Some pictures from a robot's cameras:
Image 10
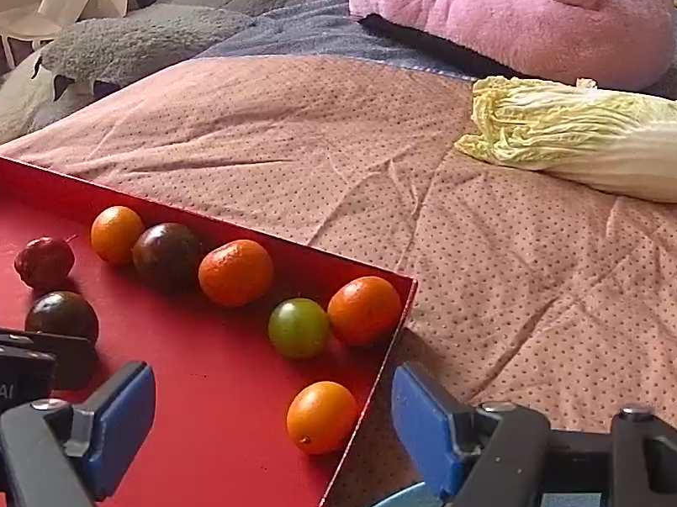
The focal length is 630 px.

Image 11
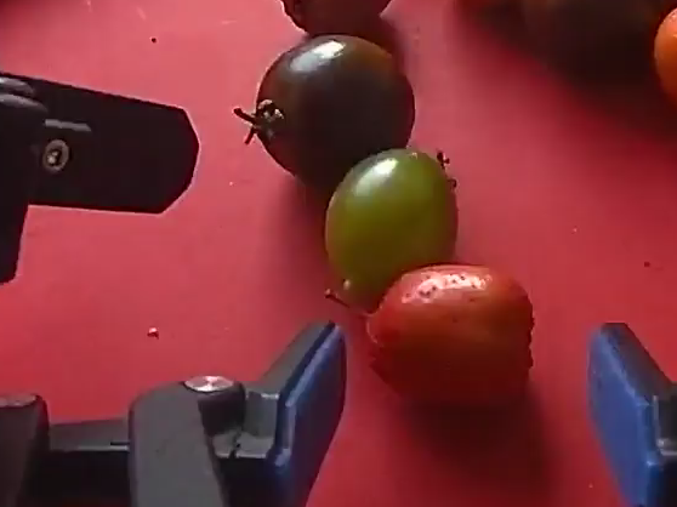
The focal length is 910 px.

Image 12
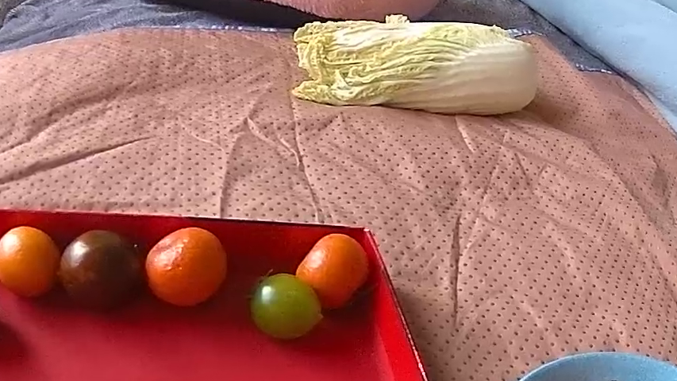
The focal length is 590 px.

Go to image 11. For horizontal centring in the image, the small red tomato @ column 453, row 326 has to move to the left.
